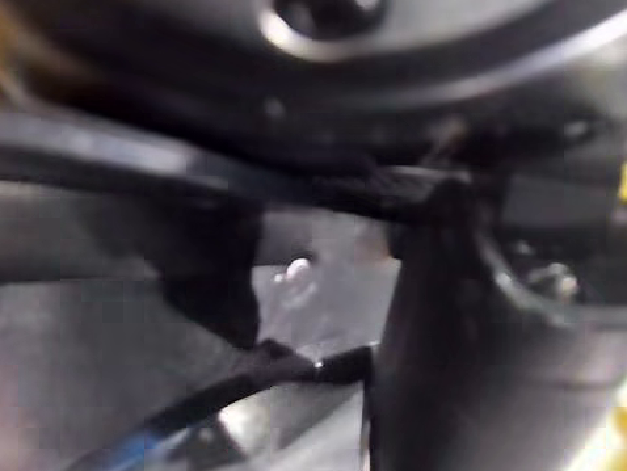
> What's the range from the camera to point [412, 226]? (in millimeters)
69mm
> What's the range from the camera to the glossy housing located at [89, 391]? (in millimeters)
69mm
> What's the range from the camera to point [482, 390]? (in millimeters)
59mm
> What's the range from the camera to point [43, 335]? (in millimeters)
62mm
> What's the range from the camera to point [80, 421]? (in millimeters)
70mm
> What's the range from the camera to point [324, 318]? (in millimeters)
90mm
